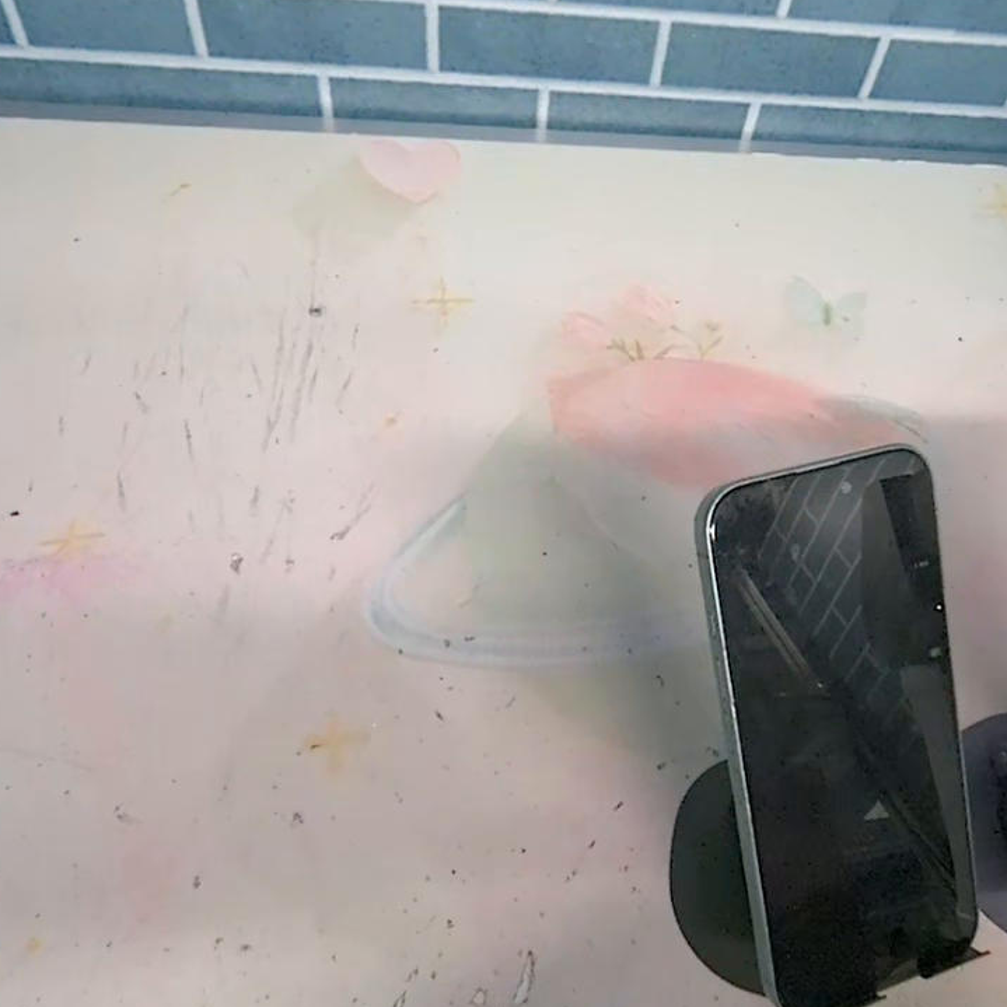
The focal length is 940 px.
Prompt: Check the length of the phone at (817, 541). Round it.
Response: I make the phone at (817, 541) about 15 cm.

Prompt: So how far away from us is the phone at (817, 541) in this picture? Round it.
Response: Roughly 26 cm from the viewpoint.

